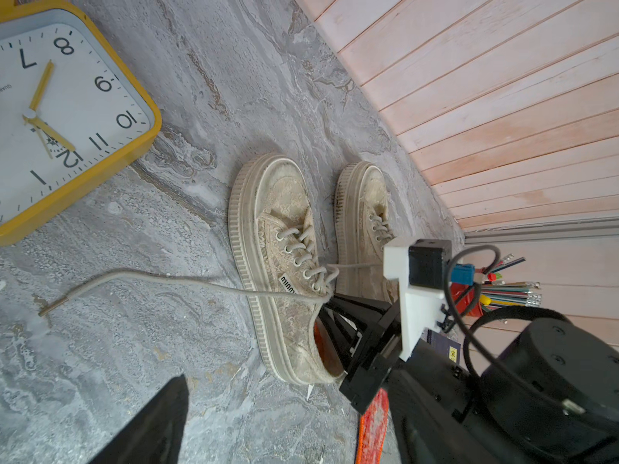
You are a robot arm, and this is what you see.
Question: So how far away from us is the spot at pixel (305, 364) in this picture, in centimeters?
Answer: 25.2 cm

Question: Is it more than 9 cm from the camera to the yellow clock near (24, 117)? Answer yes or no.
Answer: yes

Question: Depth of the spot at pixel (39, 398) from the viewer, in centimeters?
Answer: 16.6 cm

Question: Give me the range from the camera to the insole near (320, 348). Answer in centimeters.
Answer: 27.1 cm

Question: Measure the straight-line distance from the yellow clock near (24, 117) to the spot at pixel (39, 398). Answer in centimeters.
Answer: 18.0 cm

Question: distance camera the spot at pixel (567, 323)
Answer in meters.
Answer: 0.197 m

